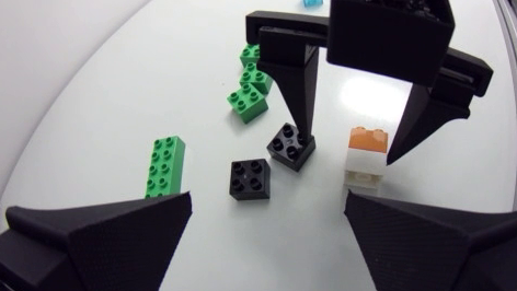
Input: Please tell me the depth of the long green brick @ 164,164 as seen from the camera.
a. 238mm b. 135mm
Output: a
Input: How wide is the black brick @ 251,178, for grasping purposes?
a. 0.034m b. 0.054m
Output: a
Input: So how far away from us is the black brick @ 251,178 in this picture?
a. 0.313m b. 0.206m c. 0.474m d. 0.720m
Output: b
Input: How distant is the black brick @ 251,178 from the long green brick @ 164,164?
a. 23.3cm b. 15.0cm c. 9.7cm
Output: c
